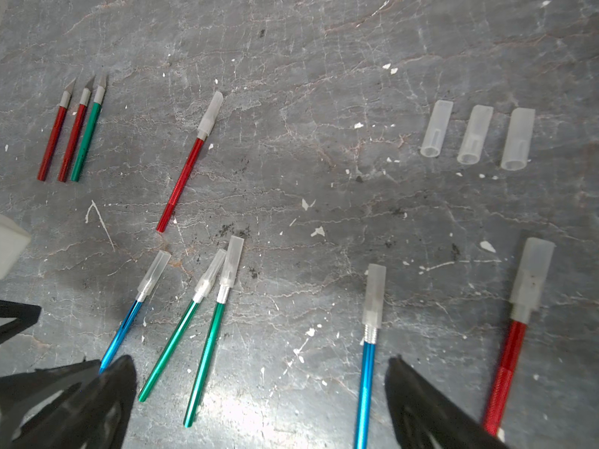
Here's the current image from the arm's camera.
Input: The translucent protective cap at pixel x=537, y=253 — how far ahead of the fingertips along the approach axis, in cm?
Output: Roughly 6.9 centimetres.
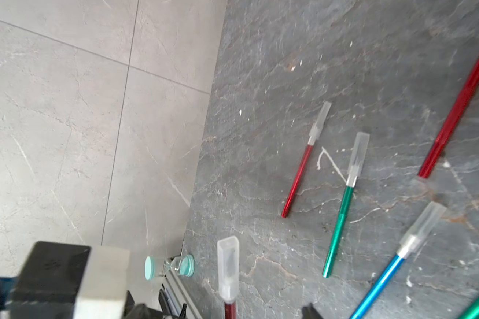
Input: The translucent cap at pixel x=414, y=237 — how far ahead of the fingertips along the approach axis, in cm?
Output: Roughly 9.2 centimetres.
